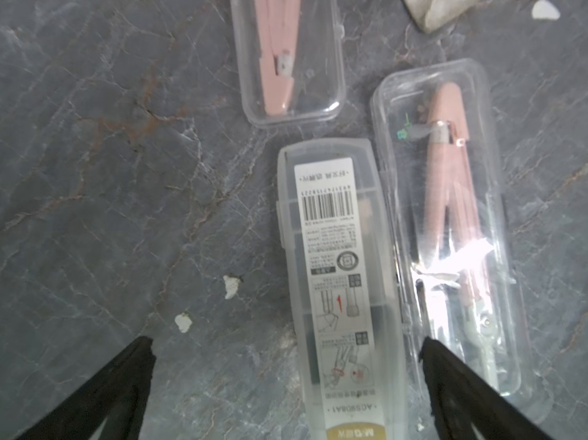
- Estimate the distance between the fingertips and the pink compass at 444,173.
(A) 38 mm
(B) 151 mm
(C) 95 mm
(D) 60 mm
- C
